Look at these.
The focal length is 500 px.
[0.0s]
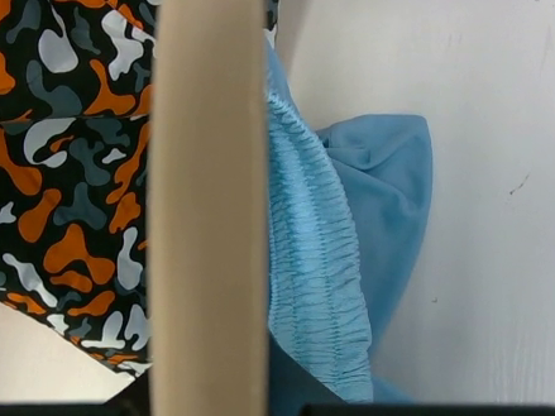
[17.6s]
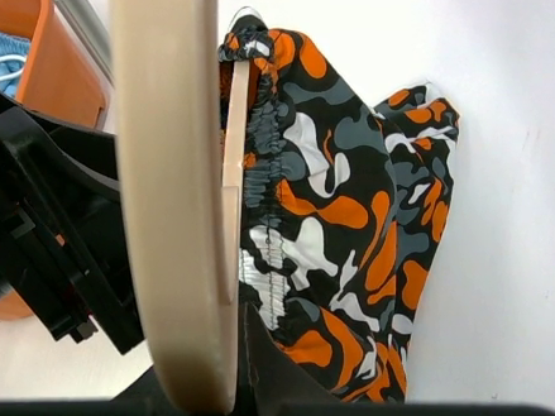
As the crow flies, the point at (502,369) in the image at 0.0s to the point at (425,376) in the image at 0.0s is 6 centimetres.
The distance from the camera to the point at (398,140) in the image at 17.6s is 47 centimetres.
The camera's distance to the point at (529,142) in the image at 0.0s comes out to 49 centimetres.
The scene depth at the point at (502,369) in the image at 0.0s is 44 centimetres.
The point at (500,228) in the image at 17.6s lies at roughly 50 centimetres from the camera.
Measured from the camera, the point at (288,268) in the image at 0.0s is 22 centimetres away.
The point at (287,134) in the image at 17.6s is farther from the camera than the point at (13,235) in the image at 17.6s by 8 centimetres.
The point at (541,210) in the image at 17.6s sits 50 centimetres from the camera.
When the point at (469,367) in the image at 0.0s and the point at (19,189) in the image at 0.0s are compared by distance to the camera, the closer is the point at (19,189) in the image at 0.0s.
